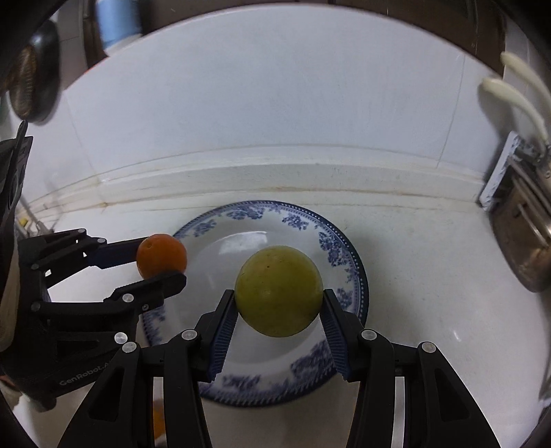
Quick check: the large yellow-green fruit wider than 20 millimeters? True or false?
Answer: True
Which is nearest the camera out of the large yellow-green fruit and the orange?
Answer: large yellow-green fruit
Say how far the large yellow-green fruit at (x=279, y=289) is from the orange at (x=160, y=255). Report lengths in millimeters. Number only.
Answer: 89
